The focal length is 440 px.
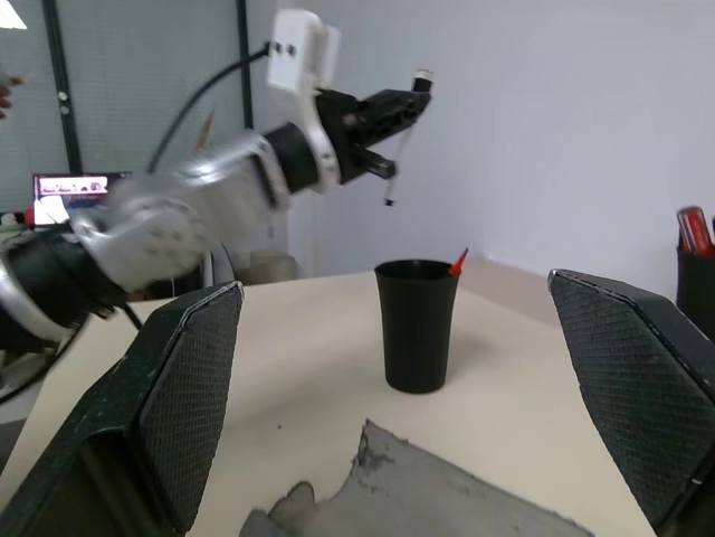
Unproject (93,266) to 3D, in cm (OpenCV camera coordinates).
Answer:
(-15.1, 0.1, 25.2)

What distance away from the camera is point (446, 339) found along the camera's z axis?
1.350 feet

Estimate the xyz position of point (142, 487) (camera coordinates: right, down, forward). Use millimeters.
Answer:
(-29, 31, 60)

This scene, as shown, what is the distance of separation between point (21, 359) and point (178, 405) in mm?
262

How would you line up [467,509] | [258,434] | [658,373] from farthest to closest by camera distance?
[258,434]
[467,509]
[658,373]

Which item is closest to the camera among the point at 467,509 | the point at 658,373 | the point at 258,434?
the point at 658,373

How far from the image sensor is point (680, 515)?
63 mm

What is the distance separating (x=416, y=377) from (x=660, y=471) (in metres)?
0.351

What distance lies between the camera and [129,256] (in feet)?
0.837

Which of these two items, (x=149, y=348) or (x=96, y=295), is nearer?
(x=149, y=348)

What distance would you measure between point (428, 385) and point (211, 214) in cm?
25.6

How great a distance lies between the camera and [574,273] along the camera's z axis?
94mm

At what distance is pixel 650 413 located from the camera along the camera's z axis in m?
0.068

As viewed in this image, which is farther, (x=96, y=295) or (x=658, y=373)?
(x=96, y=295)

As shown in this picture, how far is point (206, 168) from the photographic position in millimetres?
268

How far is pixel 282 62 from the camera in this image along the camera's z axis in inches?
10.73

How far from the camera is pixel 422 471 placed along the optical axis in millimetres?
272

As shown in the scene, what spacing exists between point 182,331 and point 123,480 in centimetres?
2.2

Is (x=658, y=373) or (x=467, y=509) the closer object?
(x=658, y=373)

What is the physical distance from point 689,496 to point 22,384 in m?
0.334

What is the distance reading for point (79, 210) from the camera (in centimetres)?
25.9

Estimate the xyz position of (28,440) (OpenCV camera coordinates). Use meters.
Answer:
(-0.259, 0.139, 0.344)

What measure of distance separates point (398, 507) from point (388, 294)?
0.561 ft
